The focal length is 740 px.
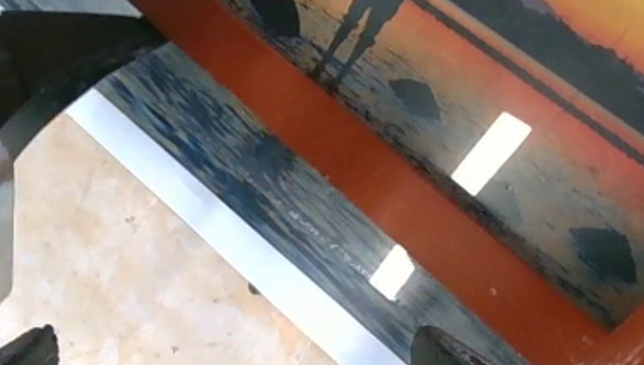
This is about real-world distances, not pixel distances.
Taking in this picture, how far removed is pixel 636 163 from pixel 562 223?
26 mm

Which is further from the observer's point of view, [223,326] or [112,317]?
[112,317]

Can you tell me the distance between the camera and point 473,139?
24.0 centimetres

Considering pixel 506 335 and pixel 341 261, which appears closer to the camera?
pixel 506 335

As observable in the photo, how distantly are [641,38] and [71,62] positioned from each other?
0.557 ft

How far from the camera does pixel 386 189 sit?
0.246 m

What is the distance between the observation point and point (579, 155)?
22.8 cm

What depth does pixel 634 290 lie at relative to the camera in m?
0.222

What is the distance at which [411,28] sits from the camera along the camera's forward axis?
0.811 ft

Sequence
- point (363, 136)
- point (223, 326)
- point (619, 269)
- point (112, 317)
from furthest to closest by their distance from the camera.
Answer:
point (112, 317) → point (223, 326) → point (363, 136) → point (619, 269)

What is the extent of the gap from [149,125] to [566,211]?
15.5 cm

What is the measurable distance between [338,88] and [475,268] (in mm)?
76

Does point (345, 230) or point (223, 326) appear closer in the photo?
point (345, 230)

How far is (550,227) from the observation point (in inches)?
9.12

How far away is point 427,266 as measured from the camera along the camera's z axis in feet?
0.795

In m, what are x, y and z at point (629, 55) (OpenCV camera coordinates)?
(0.087, -0.036, 0.223)

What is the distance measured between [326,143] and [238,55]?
44 millimetres

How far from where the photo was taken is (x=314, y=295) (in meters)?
0.263

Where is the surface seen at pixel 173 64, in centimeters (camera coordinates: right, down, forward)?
(-5.7, -4.5, 28.4)

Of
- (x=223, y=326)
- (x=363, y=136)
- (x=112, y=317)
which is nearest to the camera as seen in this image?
(x=363, y=136)

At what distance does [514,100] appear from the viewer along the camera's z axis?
0.773ft

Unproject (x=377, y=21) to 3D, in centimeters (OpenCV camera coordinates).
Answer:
(1.8, -5.2, 25.2)
